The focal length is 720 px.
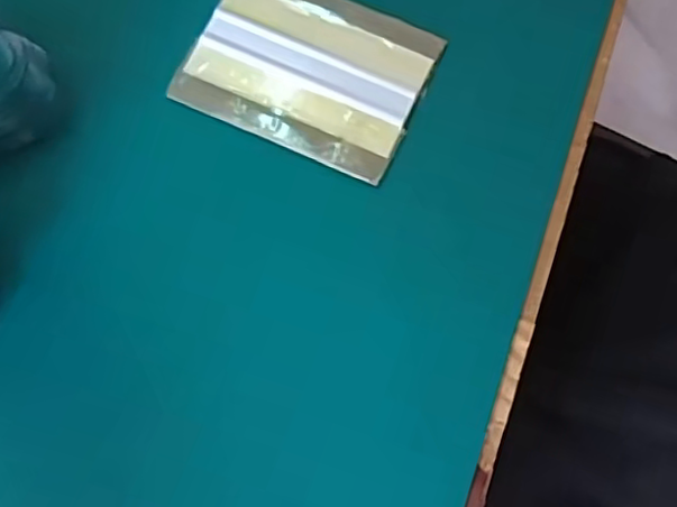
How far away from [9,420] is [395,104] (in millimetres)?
201

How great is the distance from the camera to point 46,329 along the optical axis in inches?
12.58

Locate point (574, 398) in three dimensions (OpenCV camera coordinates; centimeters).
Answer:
(12.8, 7.9, 38.8)

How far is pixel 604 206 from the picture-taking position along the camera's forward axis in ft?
1.537

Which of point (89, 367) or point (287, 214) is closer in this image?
point (89, 367)

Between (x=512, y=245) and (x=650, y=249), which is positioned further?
(x=650, y=249)

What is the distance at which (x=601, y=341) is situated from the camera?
15.46 inches

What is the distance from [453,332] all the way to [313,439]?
82 mm

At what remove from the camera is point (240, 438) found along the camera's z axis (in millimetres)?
320

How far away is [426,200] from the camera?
366 millimetres

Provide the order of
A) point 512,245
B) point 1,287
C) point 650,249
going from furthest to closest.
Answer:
point 650,249 > point 512,245 > point 1,287

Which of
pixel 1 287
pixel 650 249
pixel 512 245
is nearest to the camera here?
pixel 1 287

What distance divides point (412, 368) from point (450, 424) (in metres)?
0.031

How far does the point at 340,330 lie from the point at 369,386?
3.0cm

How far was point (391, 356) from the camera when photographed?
0.347 meters

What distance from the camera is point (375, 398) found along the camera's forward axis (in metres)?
0.338

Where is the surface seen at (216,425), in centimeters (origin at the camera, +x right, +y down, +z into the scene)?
(-5.1, 7.3, 32.1)

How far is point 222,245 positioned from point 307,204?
0.152 ft

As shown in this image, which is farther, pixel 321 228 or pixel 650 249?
pixel 650 249

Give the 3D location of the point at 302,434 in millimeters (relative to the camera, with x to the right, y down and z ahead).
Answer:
(-15, 79, 326)

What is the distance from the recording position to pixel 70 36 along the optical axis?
49.3cm

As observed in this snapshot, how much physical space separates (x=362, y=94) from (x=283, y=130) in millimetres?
38

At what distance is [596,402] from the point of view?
37.7 cm
